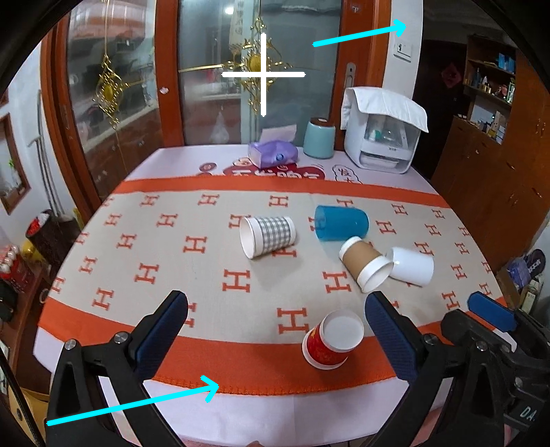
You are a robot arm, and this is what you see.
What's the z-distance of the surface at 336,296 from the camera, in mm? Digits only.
332

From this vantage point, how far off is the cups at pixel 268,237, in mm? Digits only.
351

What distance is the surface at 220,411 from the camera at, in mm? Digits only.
193

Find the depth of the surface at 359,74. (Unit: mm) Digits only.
587

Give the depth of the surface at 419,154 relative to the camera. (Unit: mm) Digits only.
2495

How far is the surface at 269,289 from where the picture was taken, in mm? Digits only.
337

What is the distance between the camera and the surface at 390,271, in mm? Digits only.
331

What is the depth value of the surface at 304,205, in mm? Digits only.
505

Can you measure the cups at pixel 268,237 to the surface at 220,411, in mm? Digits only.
278

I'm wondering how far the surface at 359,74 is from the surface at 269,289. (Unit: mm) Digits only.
807

